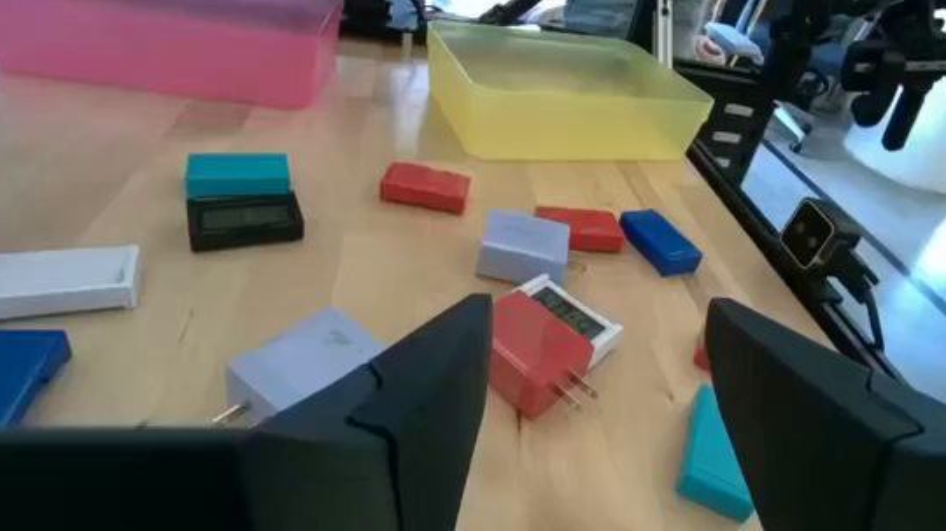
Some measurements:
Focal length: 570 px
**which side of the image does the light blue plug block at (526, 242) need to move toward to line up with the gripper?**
right

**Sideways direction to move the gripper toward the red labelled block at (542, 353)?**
left

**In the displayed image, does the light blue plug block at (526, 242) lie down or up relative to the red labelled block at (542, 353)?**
up

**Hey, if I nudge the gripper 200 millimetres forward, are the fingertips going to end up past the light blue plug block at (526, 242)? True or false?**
false

